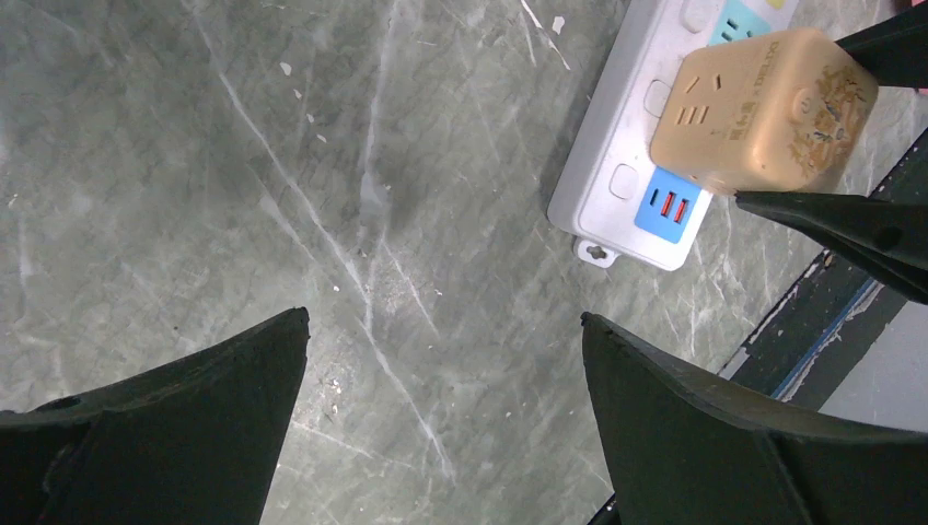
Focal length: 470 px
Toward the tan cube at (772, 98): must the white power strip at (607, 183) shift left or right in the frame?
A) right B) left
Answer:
A
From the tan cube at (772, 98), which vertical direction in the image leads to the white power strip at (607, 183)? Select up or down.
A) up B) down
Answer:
B
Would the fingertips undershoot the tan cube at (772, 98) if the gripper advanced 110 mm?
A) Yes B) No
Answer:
B
